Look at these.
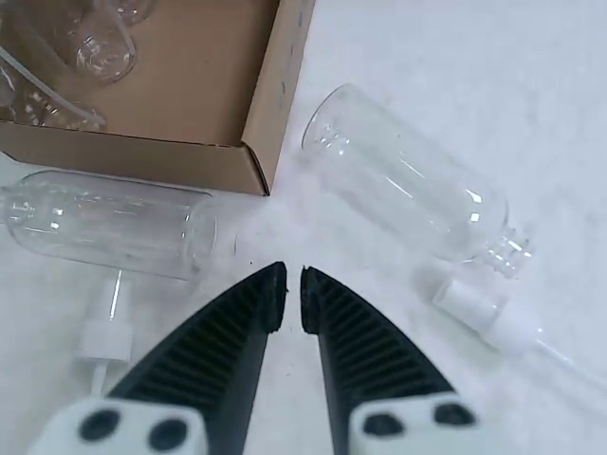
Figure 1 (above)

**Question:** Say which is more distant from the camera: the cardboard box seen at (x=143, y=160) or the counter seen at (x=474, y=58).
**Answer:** counter

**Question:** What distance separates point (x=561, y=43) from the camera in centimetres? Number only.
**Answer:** 24.1

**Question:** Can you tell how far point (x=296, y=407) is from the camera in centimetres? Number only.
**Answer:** 19.1

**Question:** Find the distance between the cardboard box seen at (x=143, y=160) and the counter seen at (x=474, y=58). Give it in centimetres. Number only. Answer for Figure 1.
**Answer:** 18.7

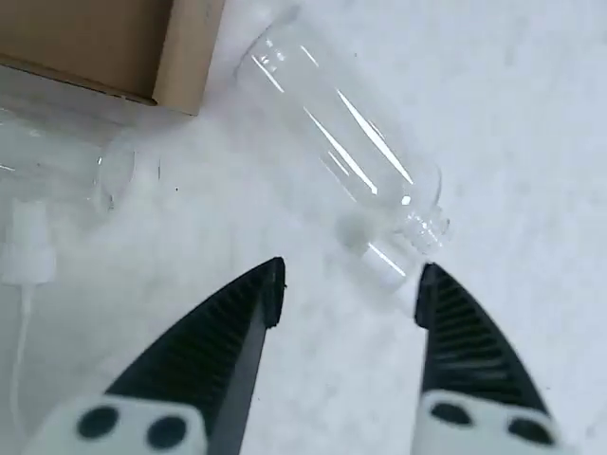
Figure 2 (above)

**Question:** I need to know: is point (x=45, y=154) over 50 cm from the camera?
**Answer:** no

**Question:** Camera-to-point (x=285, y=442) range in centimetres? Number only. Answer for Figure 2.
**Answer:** 23.5

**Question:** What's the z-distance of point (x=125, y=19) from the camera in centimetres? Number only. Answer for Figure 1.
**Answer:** 26.3

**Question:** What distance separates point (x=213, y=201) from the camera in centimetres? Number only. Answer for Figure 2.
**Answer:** 20.7

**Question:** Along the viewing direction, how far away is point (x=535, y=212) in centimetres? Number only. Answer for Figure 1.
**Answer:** 21.0

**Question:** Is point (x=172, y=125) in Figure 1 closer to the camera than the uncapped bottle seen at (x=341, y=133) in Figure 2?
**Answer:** no

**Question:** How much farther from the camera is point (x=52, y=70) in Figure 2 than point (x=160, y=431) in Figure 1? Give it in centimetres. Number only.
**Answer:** 8.2

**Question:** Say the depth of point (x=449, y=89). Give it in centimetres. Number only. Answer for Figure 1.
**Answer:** 23.6

